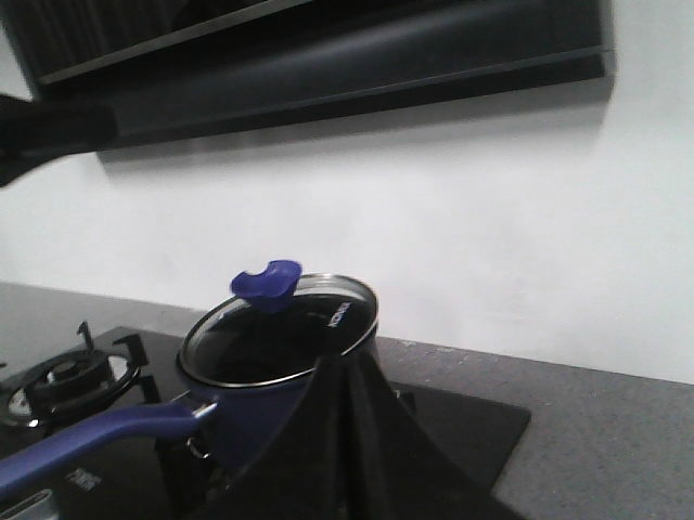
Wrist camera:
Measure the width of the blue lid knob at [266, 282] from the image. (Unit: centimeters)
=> Approx. 5 cm.
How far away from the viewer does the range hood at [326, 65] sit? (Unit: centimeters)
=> Approx. 59 cm.
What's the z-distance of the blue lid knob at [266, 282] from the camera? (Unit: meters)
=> Approx. 0.43 m.
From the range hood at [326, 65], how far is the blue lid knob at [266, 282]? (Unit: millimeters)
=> Approx. 282 mm.
